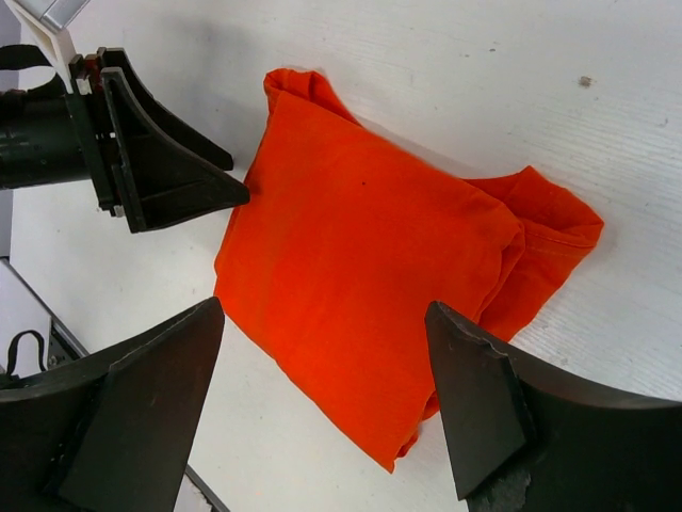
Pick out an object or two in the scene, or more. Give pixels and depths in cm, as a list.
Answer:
- shirt (363, 267): 28.4 cm

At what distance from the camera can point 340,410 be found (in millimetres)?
303

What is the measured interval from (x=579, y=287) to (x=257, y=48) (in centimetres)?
30.2

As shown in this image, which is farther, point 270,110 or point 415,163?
point 270,110

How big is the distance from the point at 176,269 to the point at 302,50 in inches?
10.14

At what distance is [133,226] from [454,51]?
23.5 cm

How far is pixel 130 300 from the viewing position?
0.507 m

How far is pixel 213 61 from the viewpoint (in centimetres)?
37.5

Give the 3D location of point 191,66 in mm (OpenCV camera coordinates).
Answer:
(-142, -185, 392)

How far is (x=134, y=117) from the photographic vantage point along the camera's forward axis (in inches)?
9.83

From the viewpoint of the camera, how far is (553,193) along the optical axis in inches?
9.05

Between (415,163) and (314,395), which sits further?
(314,395)

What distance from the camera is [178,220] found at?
29.3 cm

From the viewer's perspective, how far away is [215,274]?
371 mm

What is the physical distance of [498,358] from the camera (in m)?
0.093

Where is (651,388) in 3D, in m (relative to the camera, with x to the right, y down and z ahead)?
(0.168, 0.068, 0.223)

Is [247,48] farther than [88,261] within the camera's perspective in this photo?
No

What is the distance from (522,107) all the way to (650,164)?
73 mm
